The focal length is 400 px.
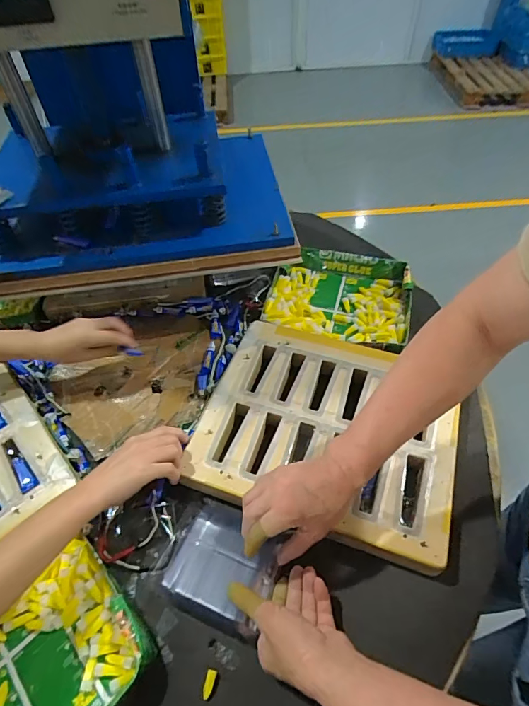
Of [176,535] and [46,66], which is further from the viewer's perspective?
[46,66]

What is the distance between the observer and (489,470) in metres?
0.550

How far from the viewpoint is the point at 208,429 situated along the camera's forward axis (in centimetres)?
56.4

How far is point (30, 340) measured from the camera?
57.6 centimetres

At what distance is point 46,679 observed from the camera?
425 mm

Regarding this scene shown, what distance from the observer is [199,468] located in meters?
0.528

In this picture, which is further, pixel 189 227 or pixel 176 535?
pixel 189 227

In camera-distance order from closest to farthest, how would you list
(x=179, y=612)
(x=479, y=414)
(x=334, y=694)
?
(x=334, y=694) → (x=179, y=612) → (x=479, y=414)

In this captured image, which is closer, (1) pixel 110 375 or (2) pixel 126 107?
(1) pixel 110 375

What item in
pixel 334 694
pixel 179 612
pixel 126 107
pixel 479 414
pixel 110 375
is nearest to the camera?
pixel 334 694

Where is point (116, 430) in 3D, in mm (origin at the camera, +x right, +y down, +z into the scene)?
(-221, 116, 603)

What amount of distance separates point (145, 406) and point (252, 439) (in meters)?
0.191

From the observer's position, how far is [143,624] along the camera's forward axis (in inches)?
16.99

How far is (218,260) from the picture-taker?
65.2 centimetres

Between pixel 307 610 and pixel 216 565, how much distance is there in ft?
0.363

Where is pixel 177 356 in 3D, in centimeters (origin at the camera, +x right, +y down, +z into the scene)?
(-14.7, 0.7, 68.5)

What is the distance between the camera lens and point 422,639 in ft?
1.457

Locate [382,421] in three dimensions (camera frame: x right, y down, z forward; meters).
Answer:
(0.123, 0.072, 0.419)

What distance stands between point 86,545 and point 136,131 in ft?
2.438

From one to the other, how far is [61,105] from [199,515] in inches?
31.50

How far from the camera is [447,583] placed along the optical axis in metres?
0.466

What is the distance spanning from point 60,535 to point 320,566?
295 millimetres

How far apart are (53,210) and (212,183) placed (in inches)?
9.61
